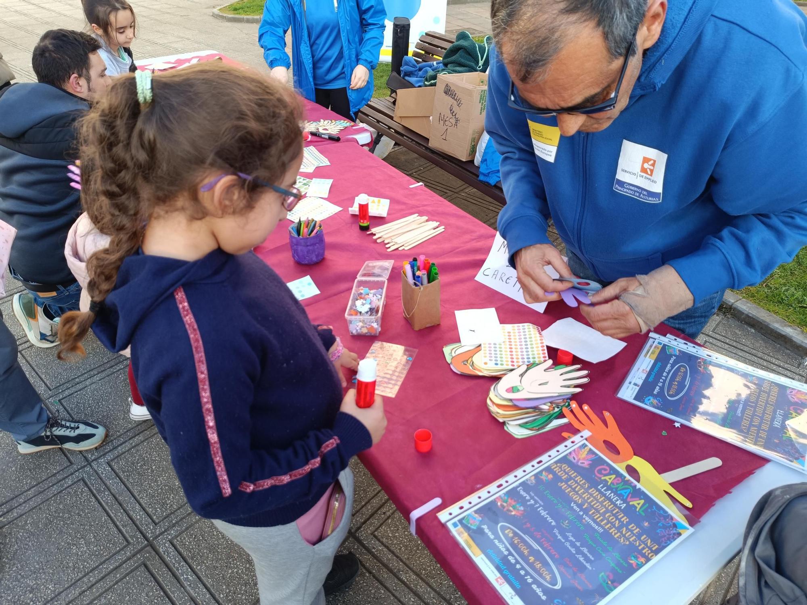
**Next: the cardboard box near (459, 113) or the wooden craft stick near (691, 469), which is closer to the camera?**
wooden craft stick

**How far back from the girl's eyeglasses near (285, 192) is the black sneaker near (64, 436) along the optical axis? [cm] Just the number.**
77.0

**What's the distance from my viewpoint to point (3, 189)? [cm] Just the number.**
151.5

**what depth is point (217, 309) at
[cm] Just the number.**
65.8

